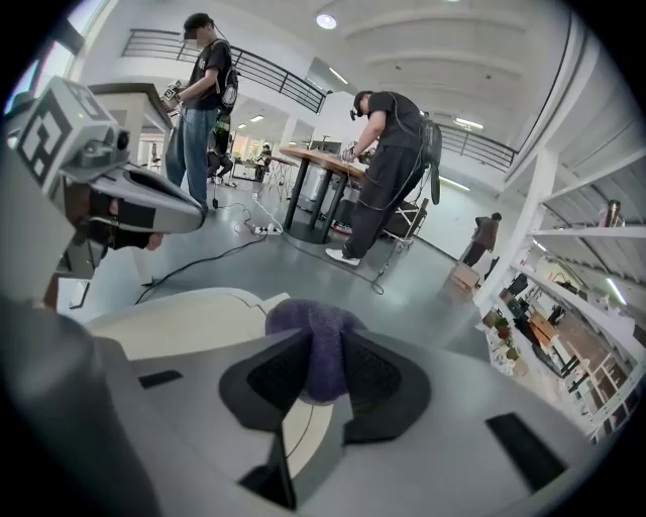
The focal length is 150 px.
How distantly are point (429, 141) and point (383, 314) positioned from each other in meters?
1.143

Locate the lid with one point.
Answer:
[182, 320]

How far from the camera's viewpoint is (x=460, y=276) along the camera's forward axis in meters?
1.842

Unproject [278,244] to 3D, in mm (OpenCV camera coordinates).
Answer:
(-372, -70, 1201)

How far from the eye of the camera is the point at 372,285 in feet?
3.766

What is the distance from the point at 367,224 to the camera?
1.061 meters

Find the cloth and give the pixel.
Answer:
(311, 327)

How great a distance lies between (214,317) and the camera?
130 mm

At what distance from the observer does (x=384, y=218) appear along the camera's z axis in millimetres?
1077

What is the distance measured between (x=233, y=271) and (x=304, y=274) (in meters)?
0.429

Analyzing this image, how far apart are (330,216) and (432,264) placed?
2.242m

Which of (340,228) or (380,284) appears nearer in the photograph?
(380,284)

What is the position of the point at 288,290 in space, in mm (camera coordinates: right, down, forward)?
(-194, 199, 799)

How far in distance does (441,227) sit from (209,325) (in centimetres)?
562.9

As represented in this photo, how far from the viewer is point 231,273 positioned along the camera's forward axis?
29.27 inches

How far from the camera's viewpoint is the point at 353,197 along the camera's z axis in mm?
1919

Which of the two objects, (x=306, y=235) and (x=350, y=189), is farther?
(x=350, y=189)

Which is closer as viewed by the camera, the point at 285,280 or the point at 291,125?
the point at 285,280

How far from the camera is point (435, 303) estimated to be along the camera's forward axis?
1.193m
